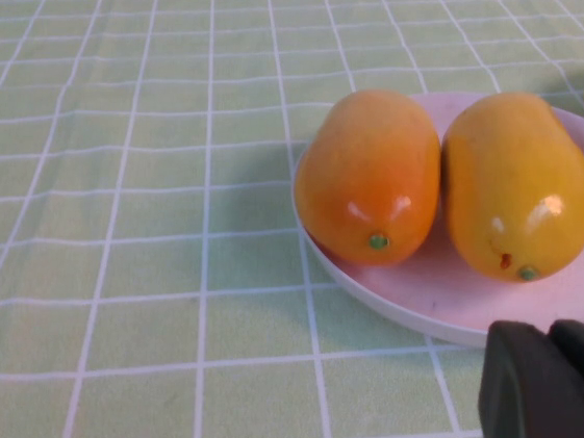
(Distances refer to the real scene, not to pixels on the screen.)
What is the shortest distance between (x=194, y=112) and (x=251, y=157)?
0.065 meters

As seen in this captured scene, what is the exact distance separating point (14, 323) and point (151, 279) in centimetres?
6.2

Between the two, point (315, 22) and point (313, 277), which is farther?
point (315, 22)

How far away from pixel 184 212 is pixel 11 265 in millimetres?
87

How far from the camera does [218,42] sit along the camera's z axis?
19.15 inches

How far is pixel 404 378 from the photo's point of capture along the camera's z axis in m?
0.252

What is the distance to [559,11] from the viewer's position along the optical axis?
19.94 inches

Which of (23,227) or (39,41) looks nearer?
(23,227)

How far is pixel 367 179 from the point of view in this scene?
25.6 cm

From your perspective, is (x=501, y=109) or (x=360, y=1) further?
(x=360, y=1)

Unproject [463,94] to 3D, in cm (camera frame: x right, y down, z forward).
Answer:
(10.2, -7.5, 37.8)

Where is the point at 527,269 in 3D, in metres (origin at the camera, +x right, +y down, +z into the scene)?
(0.094, 0.020, 0.252)

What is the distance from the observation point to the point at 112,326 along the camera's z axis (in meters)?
0.277

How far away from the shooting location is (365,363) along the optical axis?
0.846 ft

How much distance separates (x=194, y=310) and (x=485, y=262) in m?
0.128

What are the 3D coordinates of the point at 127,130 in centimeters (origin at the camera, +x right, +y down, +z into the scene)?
(-10.3, -5.5, 39.6)

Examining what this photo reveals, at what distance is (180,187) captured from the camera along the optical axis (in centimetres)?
35.0

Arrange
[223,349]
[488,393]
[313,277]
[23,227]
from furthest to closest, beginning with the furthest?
[23,227]
[313,277]
[223,349]
[488,393]

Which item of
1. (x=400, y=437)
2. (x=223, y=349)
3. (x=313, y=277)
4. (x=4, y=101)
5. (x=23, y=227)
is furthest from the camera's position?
(x=4, y=101)

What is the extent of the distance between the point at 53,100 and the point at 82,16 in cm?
13.7

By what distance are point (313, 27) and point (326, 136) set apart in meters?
0.240

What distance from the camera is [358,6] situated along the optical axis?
0.526 metres

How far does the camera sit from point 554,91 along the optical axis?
1.368 feet
